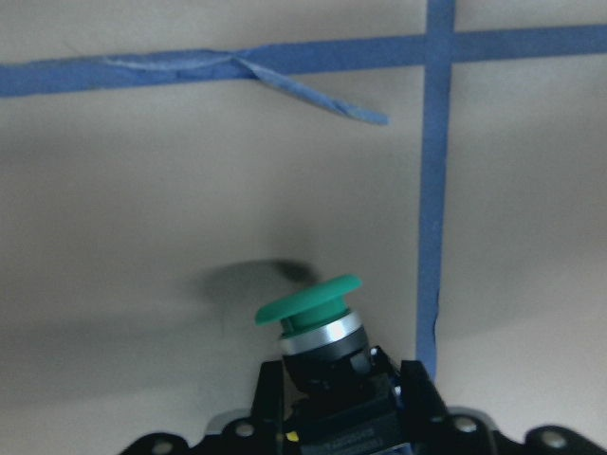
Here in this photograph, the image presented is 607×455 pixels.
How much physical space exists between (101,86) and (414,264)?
0.431 ft

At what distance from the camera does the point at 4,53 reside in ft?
0.43

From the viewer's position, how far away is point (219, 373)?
0.18m

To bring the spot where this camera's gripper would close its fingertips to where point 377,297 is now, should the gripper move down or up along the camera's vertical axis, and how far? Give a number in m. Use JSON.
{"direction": "up", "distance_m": 0.029}

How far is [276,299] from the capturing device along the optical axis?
17.5 centimetres

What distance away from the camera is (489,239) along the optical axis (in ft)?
0.60

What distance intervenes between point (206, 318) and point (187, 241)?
0.03 meters

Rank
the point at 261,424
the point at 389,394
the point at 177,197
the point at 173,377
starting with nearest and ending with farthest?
the point at 261,424 → the point at 389,394 → the point at 177,197 → the point at 173,377

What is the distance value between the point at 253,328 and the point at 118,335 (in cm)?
5.2

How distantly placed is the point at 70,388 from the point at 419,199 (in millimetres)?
156

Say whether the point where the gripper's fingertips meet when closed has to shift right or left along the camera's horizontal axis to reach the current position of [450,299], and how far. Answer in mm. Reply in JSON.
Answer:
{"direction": "right", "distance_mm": 50}

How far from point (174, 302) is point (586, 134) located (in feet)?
0.57

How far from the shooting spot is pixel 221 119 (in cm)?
14.8

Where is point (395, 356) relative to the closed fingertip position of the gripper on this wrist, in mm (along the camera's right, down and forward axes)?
(27, -1, 35)

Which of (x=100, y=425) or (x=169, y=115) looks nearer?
(x=169, y=115)

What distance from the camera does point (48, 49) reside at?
0.13m

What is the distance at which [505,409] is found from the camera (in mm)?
219

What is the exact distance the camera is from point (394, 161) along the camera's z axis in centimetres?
16.4

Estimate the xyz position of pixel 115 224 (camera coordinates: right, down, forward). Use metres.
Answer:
(-0.067, -0.002, 0.154)

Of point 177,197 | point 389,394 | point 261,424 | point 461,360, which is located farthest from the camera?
point 461,360

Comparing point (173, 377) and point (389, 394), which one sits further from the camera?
point (173, 377)

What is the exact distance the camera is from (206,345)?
0.581 feet

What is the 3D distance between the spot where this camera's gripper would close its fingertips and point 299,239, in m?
0.06

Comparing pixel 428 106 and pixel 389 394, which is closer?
pixel 389 394

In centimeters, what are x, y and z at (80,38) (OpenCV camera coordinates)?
(-6.8, -5.8, 13.3)

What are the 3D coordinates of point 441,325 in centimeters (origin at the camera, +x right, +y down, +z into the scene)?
(6.0, 4.3, 19.4)

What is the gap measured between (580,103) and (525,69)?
0.094 ft
